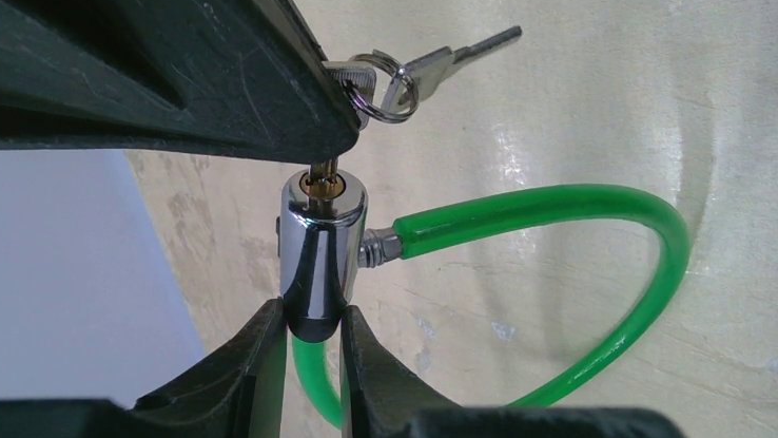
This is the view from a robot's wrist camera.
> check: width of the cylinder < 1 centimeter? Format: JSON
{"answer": false}
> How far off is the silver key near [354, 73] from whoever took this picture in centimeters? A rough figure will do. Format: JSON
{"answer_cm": 9}
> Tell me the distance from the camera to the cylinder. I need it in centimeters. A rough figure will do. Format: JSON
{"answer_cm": 11}
